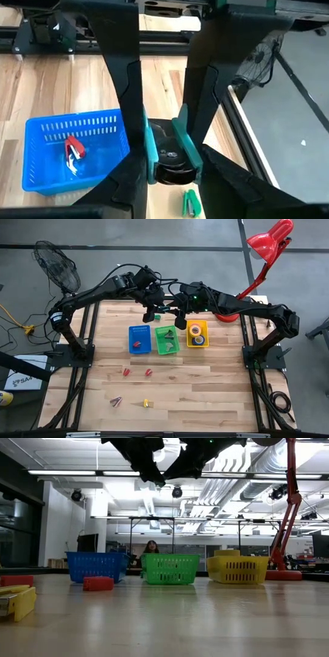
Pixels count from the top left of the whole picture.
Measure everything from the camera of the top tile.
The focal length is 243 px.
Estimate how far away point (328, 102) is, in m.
1.911
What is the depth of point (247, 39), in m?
0.103
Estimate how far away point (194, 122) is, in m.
0.119
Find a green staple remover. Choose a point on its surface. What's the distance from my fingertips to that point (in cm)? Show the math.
Where the fingertips would meet: at (175, 154), depth ≈ 10.9 cm
Green staple remover: at (190, 201), depth ≈ 36.1 cm
Ahead = object depth - fingertip depth = 36.1 - 10.9 = 25.2 cm
Right of the fingertips ≈ 4.7 cm
Down from the fingertips ≈ 11.4 cm
Distance = sqrt(ahead^2 + right^2 + down^2) = sqrt(25.2^2 + 4.7^2 + 11.4^2) = 28.1 cm
